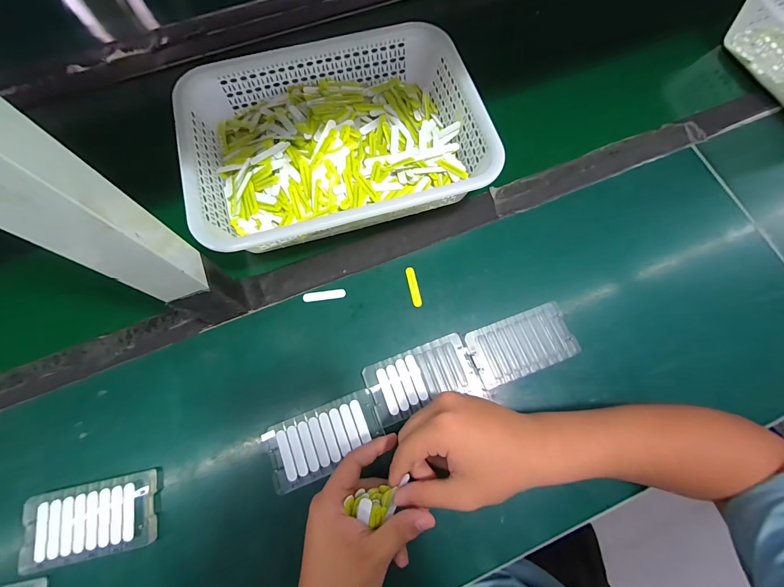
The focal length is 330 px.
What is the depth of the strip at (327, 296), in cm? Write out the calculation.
Edges: (302, 298), (346, 293)
Actual size ~ 5.4 cm
Size in the image = sqrt((346 - 302)**2 + (298 - 293)**2) = 44 px
Depth = focal length * actual size / size in the image = 330 * 5.4 / 44 = 40.5 cm
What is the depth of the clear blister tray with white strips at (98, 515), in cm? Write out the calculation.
Edges: (18, 553), (158, 518)
Actual size ~ 14.5 cm
Size in the image = sqrt((158 - 18)**2 + (553 - 518)**2) = 144 px
Depth = focal length * actual size / size in the image = 330 * 14.5 / 144 = 33.2 cm
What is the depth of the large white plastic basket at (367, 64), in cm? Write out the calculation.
Edges: (181, 181), (485, 105)
Actual size ~ 40.8 cm
Size in the image = sqrt((485 - 181)**2 + (181 - 105)**2) = 313 px
Depth = focal length * actual size / size in the image = 330 * 40.8 / 313 = 43.0 cm
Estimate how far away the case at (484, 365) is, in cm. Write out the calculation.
Edges: (372, 399), (572, 334)
Actual size ~ 24.3 cm
Size in the image = sqrt((572 - 372)**2 + (399 - 334)**2) = 210 px
Depth = focal length * actual size / size in the image = 330 * 24.3 / 210 = 38.2 cm
